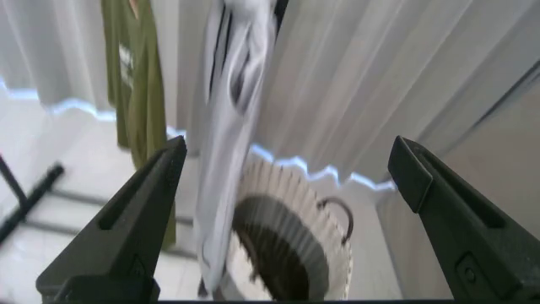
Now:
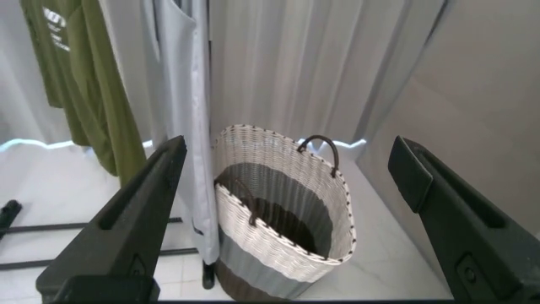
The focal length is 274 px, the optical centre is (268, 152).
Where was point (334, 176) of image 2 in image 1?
[343, 245]
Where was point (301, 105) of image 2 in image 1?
[338, 139]
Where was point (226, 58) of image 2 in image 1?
[277, 80]
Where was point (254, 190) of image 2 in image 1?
[267, 220]
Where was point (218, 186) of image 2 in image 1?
[233, 234]
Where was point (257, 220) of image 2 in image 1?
[257, 279]
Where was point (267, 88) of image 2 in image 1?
[308, 116]
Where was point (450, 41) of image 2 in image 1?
[512, 127]
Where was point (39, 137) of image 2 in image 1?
[92, 101]
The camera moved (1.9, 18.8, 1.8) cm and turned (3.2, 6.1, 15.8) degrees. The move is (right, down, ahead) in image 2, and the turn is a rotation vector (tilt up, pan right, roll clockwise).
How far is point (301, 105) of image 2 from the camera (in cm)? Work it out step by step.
In image 1: (338, 139)
Lens distortion: small
Without the rotation = (338, 139) rotated by (-3.2, -6.1, -15.8) degrees = (304, 140)
Disparity in y = 140 − 105 = 35 px
Pixels from centre = 140 − 152 = -12 px
Depth = (focal length × move down − pixels from centre × move ahead) ÷ disparity = (274 × 18.8 − (-12) × 1.8) ÷ 35 = (5151.2 − (-21.6)) ÷ 35 = 5172.8 ÷ 35 = 147.8 cm
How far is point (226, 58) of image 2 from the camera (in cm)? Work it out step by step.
In image 1: (277, 80)
Lens distortion: small
Without the rotation = (277, 80) rotated by (-3.2, -6.1, -15.8) degrees = (230, 100)
Disparity in y = 100 − 58 = 42 px
Pixels from centre = 100 − 152 = -52 px
Depth = (focal length × move down − pixels from centre × move ahead) ÷ disparity = (274 × 18.8 − (-52) × 1.8) ÷ 42 = (5151.2 − (-93.6)) ÷ 42 = 5244.8 ÷ 42 = 124.9 cm
